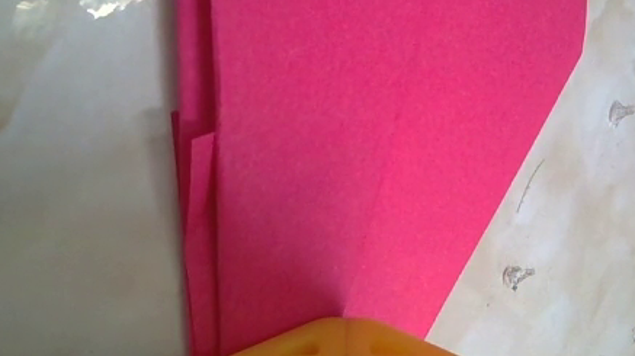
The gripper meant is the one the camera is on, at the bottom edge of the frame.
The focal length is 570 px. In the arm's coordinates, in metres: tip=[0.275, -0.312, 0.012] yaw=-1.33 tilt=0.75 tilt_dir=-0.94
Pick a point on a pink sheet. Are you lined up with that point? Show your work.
Pink sheet: pixel (393, 5)
Where the gripper would land if lowered vertically: (336, 343)
Error right in the picture ≈ 0.011 m
Error up in the picture ≈ 0.056 m
Picture right, in the arm's axes = (cos(yaw), sin(yaw)) = (cos(-1.33), sin(-1.33)) = (0.238, -0.971)
Picture up, in the arm's axes = (-sin(yaw), cos(yaw)) = (0.971, 0.238)
Move = error right × picture right + error up × picture up = 0.011 × (0.238, -0.971) + 0.056 × (0.971, 0.238) = (0.057, 0.003) m
Goal = tip + move = (0.275, -0.312) + (0.057, 0.003) = (0.332, -0.309) m
Length of the move = √(0.057² + 0.003²) = 0.057 m
Lined up (within 0.02 m)? 0.057 ≥ 0.02, so no
